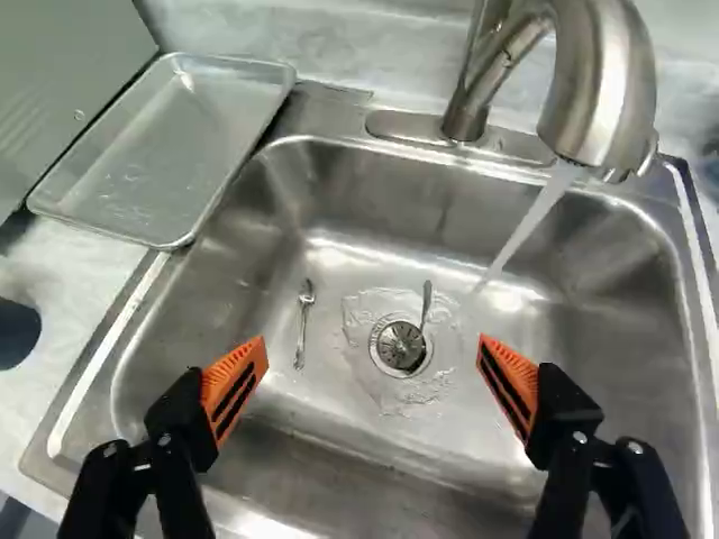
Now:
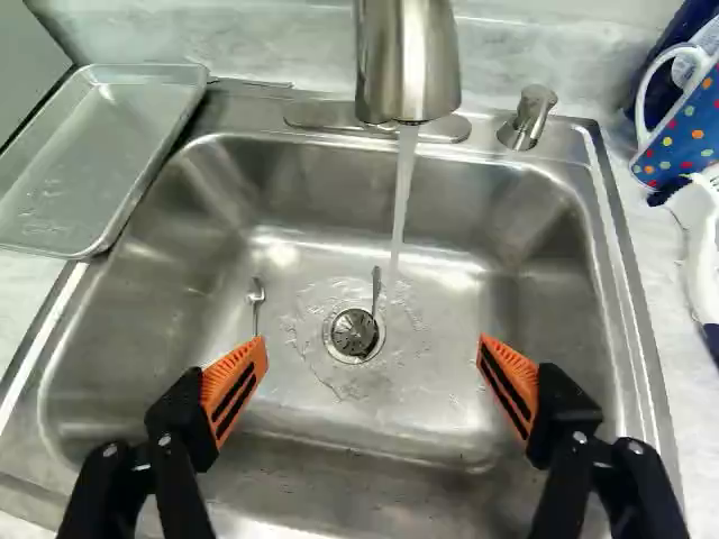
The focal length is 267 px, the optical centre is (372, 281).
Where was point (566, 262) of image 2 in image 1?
[646, 302]
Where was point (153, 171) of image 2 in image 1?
[239, 168]
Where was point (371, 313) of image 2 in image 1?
[419, 328]
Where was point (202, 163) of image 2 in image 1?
[281, 163]
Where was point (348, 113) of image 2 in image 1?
[433, 128]
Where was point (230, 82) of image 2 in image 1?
[313, 85]
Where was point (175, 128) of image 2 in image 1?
[262, 127]
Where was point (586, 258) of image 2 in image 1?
[675, 302]
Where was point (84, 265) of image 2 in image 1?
[166, 256]
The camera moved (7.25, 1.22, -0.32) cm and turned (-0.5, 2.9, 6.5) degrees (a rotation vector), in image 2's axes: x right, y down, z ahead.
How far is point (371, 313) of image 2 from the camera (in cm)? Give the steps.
In image 1: (419, 328)
Lens distortion: small
Without the rotation = (419, 328) rotated by (0.5, -2.9, -6.5) degrees = (410, 320)
Disparity in x = 410 - 371 = 39 px
Pixels from centre = 410 - 372 = 38 px
Depth = (focal length * move right - pixels from centre * move ahead) / disparity = (267 * 7.25 - 38 * (-0.32)) / 39 = (1935.75 - (-12.16)) / 39 = 1947.91 / 39 = 49.9 cm
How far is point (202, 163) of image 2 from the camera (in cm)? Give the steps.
In image 1: (281, 163)
Lens distortion: small
Without the rotation = (281, 163) rotated by (0.5, -2.9, -6.5) degrees = (252, 170)
Disparity in x = 252 - 202 = 50 px
Pixels from centre = 252 - 372 = -120 px
Depth = (focal length * move right - pixels from centre * move ahead) / disparity = (267 * 7.25 - (-120) * (-0.32)) / 50 = (1935.75 - 38.4) / 50 = 1897.35 / 50 = 37.9 cm
